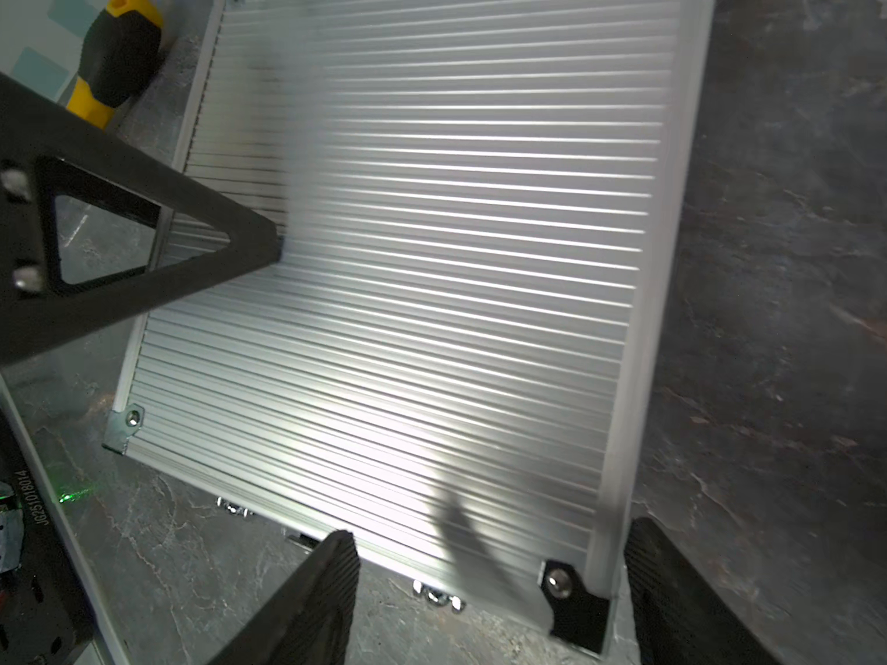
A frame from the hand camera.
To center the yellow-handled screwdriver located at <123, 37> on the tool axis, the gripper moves 240 mm left and 139 mm up.
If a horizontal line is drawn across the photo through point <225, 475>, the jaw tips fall below it.
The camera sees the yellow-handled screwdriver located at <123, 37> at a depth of 255 mm.
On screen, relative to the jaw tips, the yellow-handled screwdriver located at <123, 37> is higher.
